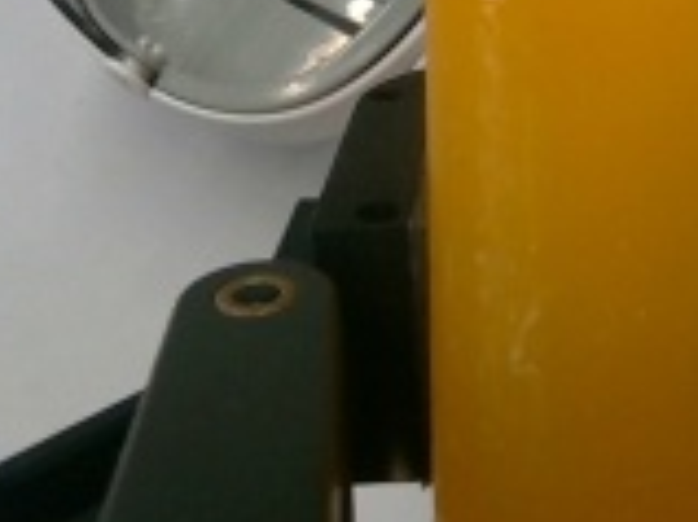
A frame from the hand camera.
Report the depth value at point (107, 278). ~22.7 cm
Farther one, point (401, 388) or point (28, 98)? Point (28, 98)
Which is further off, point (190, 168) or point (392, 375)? Point (190, 168)
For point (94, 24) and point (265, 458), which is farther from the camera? Point (94, 24)
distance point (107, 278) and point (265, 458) ~17.1 cm
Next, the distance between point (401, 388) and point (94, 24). ~12.3 cm
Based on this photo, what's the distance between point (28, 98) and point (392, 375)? ~17.7 cm
